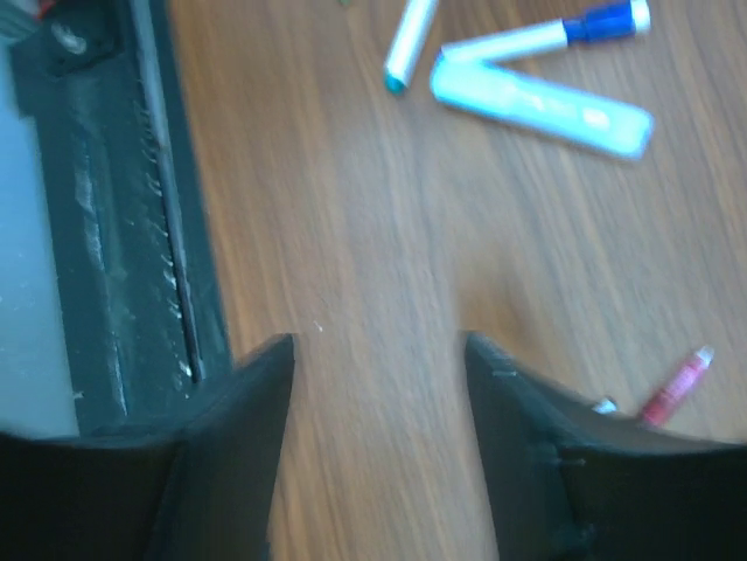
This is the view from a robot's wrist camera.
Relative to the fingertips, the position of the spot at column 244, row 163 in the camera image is higher.
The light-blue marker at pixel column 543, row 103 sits 174 mm from the gripper's fingertips.
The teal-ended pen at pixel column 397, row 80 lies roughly 193 mm from the fingertips.
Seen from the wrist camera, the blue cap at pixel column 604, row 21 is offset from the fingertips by 118 mm right.
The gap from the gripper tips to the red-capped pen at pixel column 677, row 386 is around 175 mm.
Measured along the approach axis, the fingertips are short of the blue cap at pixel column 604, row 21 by 180 mm.
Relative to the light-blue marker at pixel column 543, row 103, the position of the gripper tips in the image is lower.
